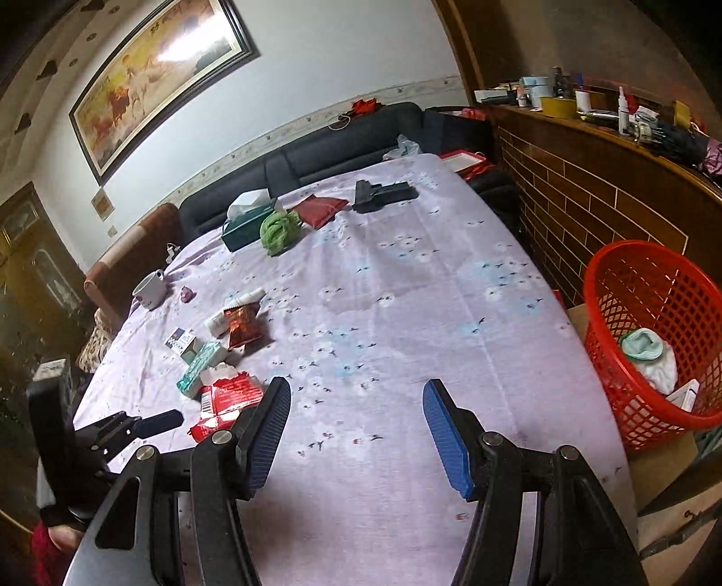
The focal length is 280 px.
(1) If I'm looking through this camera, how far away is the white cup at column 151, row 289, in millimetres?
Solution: 544 mm from the camera.
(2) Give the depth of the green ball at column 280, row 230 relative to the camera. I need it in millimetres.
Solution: Roughly 470 mm.
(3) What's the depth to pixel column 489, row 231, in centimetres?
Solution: Its depth is about 31.5 cm.
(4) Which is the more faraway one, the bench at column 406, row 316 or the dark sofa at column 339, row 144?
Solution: It's the dark sofa.
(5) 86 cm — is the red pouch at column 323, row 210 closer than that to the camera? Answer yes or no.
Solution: yes
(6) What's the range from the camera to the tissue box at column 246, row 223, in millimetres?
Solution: I'd say 561 mm.
